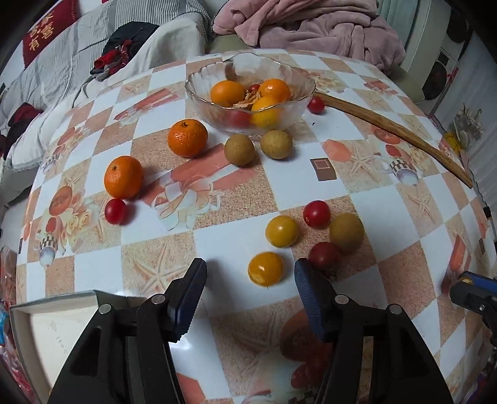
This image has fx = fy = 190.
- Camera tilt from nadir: 28°
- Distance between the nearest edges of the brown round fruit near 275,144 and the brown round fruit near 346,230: 67 mm
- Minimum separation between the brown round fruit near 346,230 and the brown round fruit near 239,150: 80 mm
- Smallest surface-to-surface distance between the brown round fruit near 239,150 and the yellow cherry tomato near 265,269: 76 mm
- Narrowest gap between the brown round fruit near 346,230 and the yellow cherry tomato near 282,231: 22 mm
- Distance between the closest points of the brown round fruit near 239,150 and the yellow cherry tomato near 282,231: 56 mm
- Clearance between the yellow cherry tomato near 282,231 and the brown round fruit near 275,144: 56 mm
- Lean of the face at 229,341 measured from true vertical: 90°
